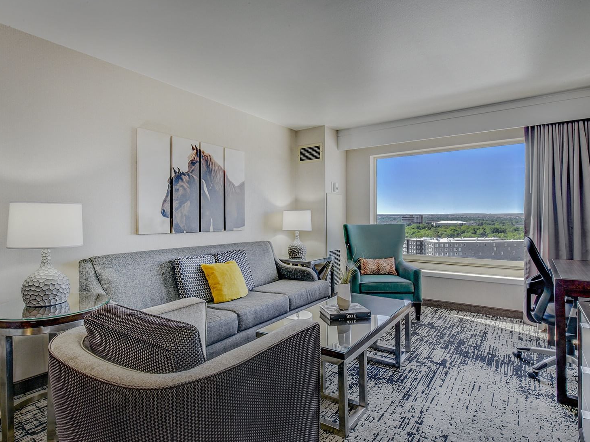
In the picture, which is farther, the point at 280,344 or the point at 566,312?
the point at 566,312

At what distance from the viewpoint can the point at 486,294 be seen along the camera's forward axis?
13.6 feet

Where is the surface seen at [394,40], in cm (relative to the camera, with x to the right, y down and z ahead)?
(70, -128, 241)

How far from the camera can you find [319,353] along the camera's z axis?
135 centimetres

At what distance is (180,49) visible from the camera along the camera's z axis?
2515 millimetres

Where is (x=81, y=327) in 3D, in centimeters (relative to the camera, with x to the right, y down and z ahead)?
(-80, 40, 126)

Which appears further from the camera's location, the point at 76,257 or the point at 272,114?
the point at 272,114

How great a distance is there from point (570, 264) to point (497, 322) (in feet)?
3.94

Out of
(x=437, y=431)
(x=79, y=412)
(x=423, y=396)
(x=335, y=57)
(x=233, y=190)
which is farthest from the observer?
(x=233, y=190)

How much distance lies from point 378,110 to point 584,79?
6.29 feet

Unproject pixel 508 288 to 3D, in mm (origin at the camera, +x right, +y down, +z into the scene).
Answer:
(2516, 796, 4012)

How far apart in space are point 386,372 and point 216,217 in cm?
222

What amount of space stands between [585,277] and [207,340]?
2578mm

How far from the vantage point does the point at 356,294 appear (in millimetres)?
3110

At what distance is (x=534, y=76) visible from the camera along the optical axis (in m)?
3.09

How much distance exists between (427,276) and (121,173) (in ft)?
12.6

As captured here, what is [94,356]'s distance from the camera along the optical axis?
1039 mm

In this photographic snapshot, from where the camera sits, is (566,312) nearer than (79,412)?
No

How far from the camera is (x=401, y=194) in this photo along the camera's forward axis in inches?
197

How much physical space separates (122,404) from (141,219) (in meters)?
2.33

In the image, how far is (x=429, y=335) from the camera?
11.2ft

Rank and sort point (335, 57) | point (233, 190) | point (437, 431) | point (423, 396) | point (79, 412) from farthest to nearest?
point (233, 190), point (335, 57), point (423, 396), point (437, 431), point (79, 412)

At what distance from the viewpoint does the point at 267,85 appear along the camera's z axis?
3.24m
